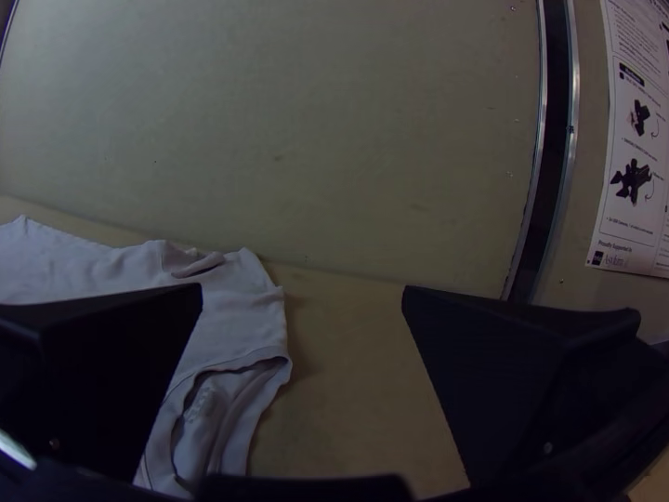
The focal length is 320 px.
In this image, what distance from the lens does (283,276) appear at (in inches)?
20.26

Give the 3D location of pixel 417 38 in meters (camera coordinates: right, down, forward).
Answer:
(0.162, -0.378, 0.473)

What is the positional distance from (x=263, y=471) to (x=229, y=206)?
1.551 feet

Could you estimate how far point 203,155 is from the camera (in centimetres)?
53.6

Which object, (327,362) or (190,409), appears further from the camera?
(327,362)

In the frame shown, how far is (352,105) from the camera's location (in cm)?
51.1

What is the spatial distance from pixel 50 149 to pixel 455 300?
2.909 ft

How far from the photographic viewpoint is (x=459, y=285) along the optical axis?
0.598 m

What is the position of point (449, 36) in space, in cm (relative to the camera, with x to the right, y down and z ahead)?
(22.7, -38.8, 47.0)

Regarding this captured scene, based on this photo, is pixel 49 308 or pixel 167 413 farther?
pixel 167 413

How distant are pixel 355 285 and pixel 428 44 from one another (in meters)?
0.456

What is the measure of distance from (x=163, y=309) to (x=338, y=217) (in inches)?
19.52

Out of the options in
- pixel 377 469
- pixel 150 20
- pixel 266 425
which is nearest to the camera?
pixel 377 469

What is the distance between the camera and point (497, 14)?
17.67 inches

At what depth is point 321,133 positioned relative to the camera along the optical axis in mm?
525

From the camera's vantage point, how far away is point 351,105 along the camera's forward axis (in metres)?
0.511

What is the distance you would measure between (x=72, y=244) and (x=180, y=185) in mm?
240

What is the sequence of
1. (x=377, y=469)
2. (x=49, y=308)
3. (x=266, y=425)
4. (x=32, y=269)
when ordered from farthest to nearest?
(x=32, y=269) → (x=266, y=425) → (x=377, y=469) → (x=49, y=308)

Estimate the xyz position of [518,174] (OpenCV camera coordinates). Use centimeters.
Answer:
(36.6, -13.7, 54.0)

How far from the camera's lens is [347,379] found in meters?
0.302

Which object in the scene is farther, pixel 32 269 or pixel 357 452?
pixel 32 269

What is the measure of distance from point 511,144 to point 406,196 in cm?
24.1

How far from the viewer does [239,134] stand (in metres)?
0.526
